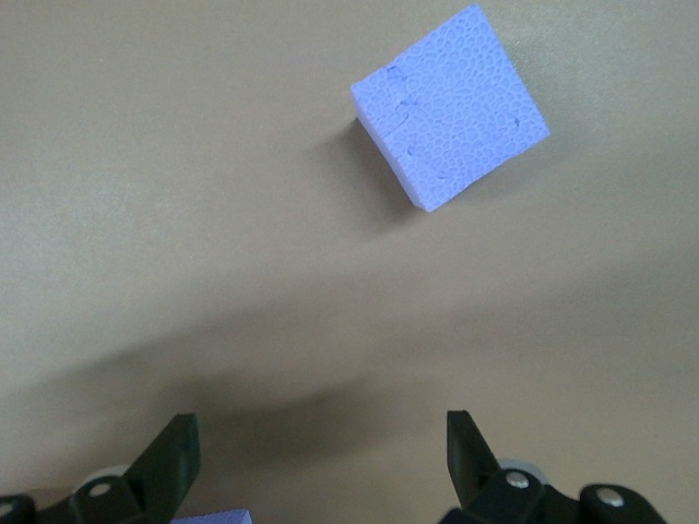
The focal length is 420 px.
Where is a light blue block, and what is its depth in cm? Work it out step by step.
Location: (448, 111)
Endpoints: (409, 48), (489, 170)
Size in the image = sqrt((489 - 409)^2 + (170 - 48)^2) = 146 px
Physical size: about 5.6 cm
Depth = focal length * physical size / size in the image = 420 * 5.6 / 146 = 16.1 cm
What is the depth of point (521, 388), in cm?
24.7
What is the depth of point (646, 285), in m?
0.234
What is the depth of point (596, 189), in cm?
22.7
